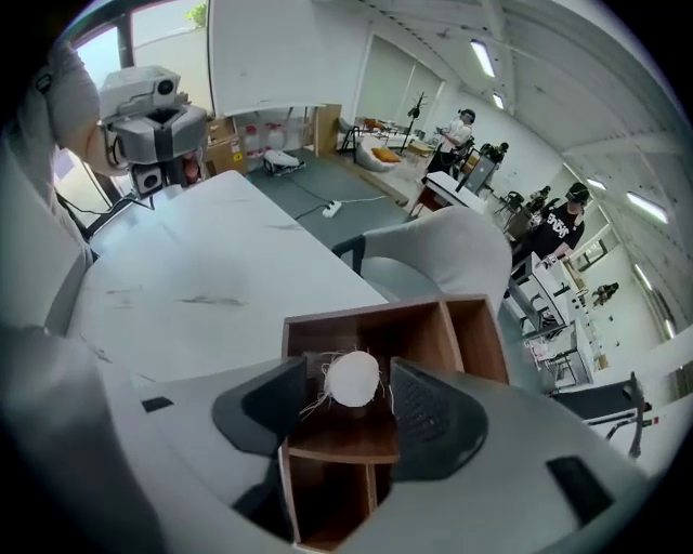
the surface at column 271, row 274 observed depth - 21.7 cm.
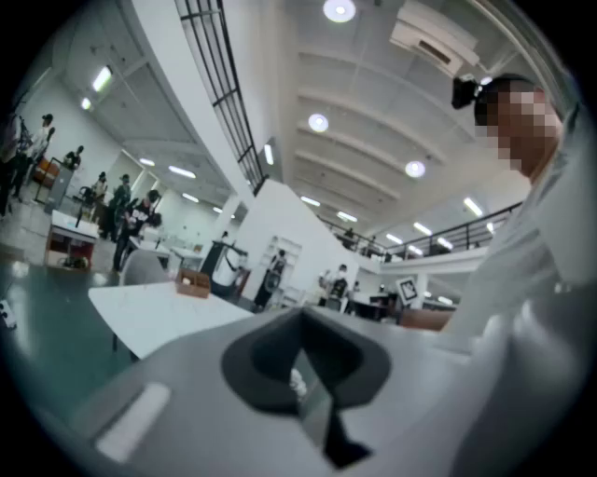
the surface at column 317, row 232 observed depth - 430.1 cm.
